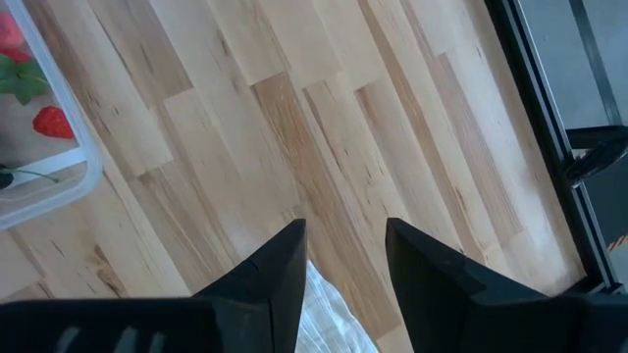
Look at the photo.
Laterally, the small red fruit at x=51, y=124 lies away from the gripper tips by 21.7 cm to the left.
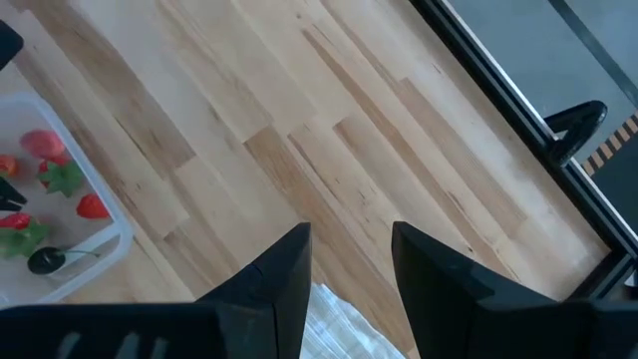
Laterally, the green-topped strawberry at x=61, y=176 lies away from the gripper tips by 25.6 cm to the left.
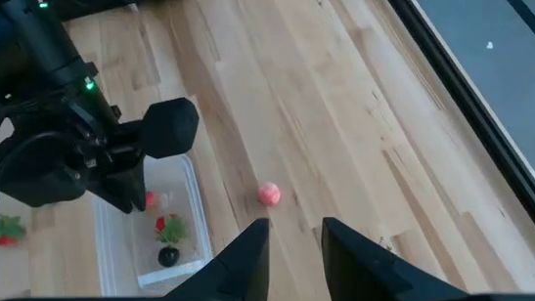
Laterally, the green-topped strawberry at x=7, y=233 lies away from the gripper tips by 34.1 cm to the left.
